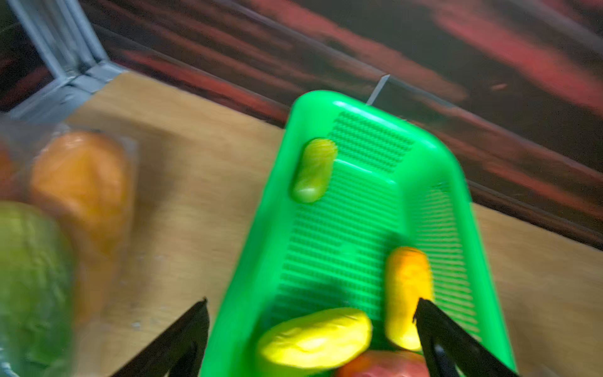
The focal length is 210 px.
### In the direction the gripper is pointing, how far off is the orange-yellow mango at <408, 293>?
Estimated 105 mm.

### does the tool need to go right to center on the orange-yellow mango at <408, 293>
yes

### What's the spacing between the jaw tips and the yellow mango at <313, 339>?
About 138 mm straight-line.

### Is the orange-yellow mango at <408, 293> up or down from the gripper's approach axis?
Shift down.

